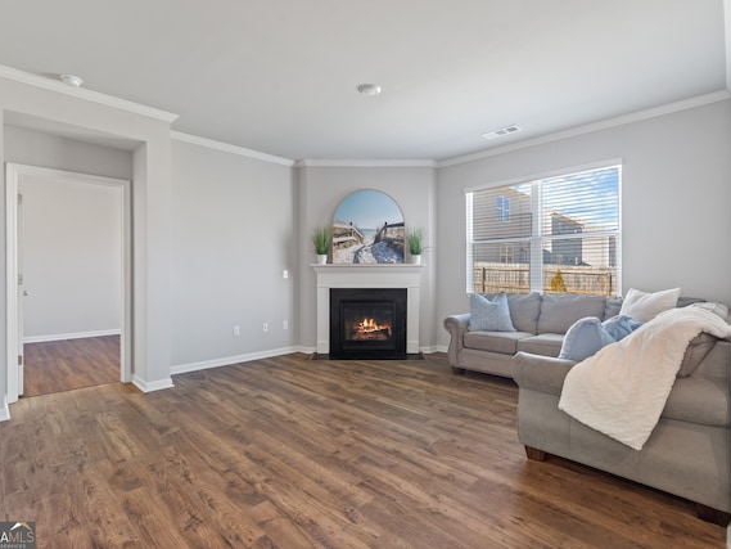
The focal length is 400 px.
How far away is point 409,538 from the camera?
5.66ft

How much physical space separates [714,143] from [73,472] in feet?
17.7

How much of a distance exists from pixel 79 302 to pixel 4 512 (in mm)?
5912

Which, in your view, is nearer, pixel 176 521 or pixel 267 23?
pixel 176 521

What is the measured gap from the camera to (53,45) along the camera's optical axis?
2.70 metres

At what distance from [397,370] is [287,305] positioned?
189 cm

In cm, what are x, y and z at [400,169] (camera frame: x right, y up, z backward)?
(49, 149, -559)

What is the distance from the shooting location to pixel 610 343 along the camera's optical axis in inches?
86.6

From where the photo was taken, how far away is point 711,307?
10.0 ft

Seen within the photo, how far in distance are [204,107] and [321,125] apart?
3.79ft

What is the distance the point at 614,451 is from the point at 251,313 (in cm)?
418

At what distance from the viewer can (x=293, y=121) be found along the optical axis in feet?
13.4

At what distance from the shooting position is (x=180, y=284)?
4469 mm

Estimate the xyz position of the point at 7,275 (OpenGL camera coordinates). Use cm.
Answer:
(-313, -1, -345)

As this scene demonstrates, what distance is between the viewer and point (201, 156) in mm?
4634

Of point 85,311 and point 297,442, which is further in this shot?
point 85,311

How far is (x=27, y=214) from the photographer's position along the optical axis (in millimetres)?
6272

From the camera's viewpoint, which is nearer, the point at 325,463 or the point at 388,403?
the point at 325,463

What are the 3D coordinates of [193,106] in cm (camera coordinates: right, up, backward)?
(-161, 157, -369)

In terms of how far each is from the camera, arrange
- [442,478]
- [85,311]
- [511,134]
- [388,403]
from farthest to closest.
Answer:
[85,311], [511,134], [388,403], [442,478]

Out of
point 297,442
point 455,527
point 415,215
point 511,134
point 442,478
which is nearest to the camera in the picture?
point 455,527

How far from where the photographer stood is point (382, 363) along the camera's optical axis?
4.97 meters

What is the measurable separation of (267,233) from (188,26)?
9.94 feet
